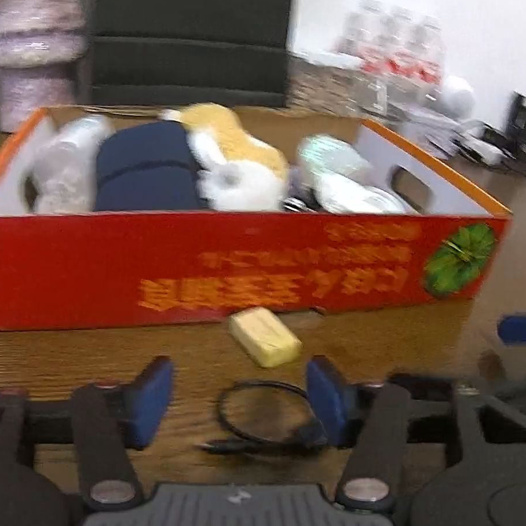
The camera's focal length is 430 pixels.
Q: A person stands opposite the camera, facing it. Is 'reach right from the dark blue pouch at (x=145, y=172)' the right advice for getting the yellow eraser-like block at (x=265, y=337)?
A. no B. yes
A: A
Q: Numbering them 1 and 2 from the right in this photo, which gets number 1, the dark blue pouch at (x=145, y=172) or the yellow eraser-like block at (x=265, y=337)?
A. the dark blue pouch B. the yellow eraser-like block
A: B
Q: Moving sideways at a steady speed, the red cardboard box at (x=83, y=270) would exit the picture slowest by heading which way, left or right?
A. left B. right
A: B
